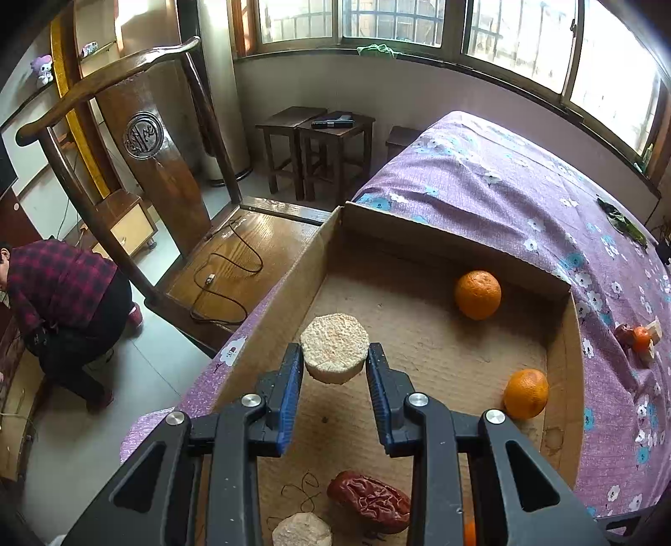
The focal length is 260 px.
The distance from the camera to point <409, 285> is 18.5 centimeters.
The scene depth at point <243, 231> is 62.8 centimeters.
The z-distance from the camera to point <447, 360> is 15.2 centimeters.
When point <346, 394> and point <505, 310> are compared by distance to the camera, the closer is point <346, 394>.
The range from the camera to point <323, 120> is 112.7 centimeters.
